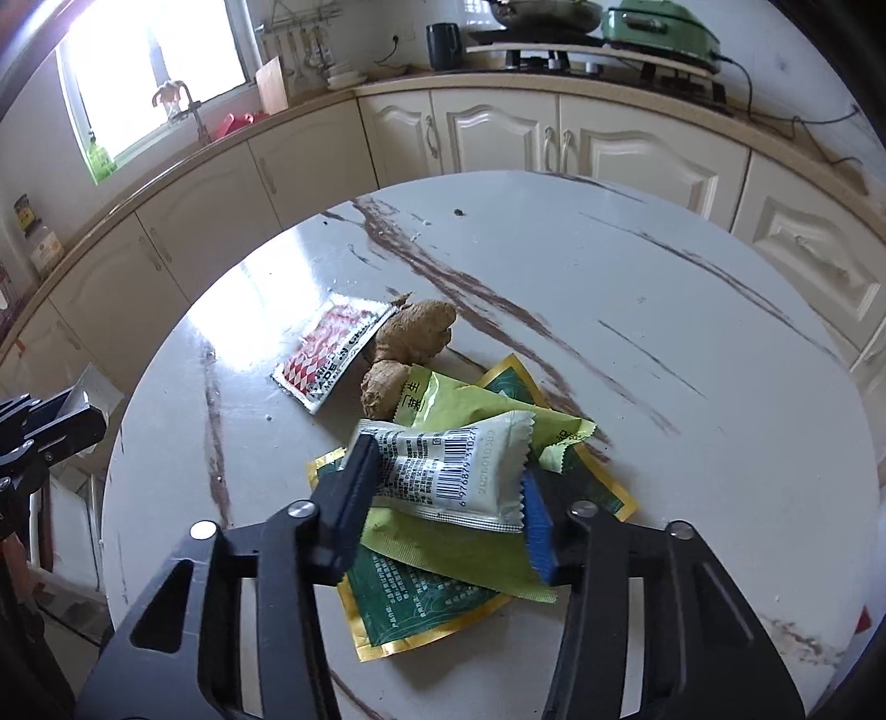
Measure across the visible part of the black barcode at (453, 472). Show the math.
Physical size ~ 2.1 cm
Edge pixels: (449, 498), (461, 428)
Apparent size = sqrt((461 - 449)**2 + (498 - 428)**2) = 71 px
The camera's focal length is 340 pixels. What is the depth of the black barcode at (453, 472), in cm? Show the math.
Depth = focal length * physical size / apparent size = 340 * 2.1 / 71 = 10.1 cm
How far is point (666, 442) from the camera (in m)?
0.12
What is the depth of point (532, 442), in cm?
10.6
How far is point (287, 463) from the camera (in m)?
0.15
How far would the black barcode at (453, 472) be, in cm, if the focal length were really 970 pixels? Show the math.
Depth = focal length * physical size / apparent size = 970 * 2.1 / 71 = 28.7 cm
